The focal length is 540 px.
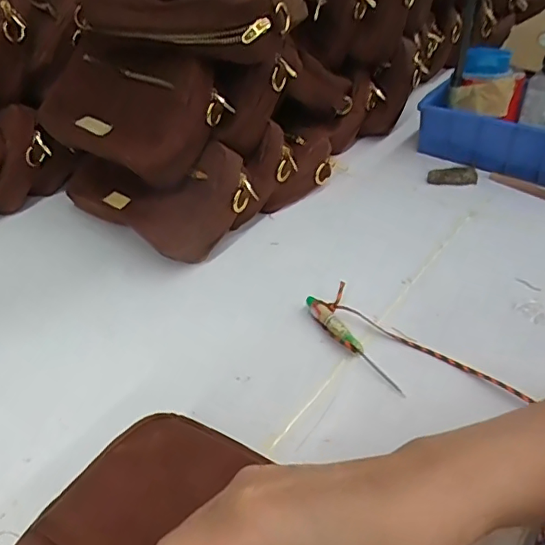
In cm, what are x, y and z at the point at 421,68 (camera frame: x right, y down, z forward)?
(18.9, -25.7, 68.5)

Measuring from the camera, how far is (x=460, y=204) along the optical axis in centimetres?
58.4

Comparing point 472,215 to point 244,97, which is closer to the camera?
point 244,97

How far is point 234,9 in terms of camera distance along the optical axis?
449 mm

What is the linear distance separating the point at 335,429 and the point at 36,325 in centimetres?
27.8

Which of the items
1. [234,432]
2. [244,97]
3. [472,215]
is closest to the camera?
[234,432]

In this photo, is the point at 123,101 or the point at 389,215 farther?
the point at 389,215

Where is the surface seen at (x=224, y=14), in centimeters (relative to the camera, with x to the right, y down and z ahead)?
(-4.0, -21.6, 45.3)

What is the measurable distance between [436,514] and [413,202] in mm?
452

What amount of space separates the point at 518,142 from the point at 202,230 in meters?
0.352

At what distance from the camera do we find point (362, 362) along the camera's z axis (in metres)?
0.416

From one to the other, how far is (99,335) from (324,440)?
0.208m

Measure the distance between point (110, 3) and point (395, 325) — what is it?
0.382 m

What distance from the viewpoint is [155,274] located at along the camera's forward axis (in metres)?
0.504

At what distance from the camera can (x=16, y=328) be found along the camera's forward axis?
1.559 ft

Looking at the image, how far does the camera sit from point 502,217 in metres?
0.550

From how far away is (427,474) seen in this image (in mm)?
216

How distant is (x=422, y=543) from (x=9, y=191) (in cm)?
56.6

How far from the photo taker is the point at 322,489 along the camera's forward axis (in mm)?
206

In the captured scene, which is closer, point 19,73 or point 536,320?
point 536,320

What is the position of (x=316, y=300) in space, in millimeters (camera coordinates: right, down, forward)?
(37, 23, 457)

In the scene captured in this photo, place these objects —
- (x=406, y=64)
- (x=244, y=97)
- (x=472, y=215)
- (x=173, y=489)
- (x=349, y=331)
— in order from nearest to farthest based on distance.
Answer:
(x=173, y=489), (x=349, y=331), (x=244, y=97), (x=472, y=215), (x=406, y=64)

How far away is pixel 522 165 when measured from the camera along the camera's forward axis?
1.985 feet
